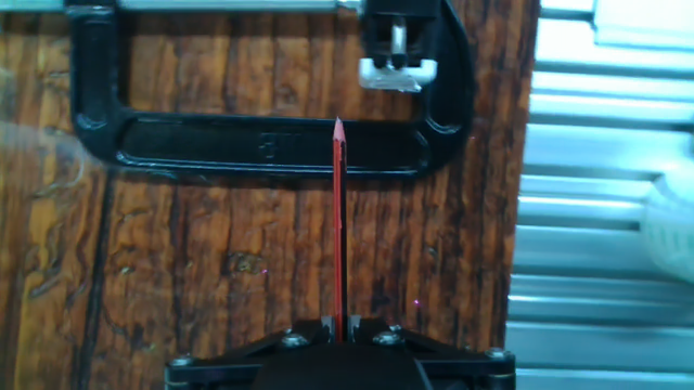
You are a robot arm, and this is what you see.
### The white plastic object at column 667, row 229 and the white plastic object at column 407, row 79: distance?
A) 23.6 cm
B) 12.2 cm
A

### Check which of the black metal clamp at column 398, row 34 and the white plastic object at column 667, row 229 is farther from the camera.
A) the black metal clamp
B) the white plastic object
B

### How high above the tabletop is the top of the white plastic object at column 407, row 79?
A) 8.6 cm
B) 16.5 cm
A

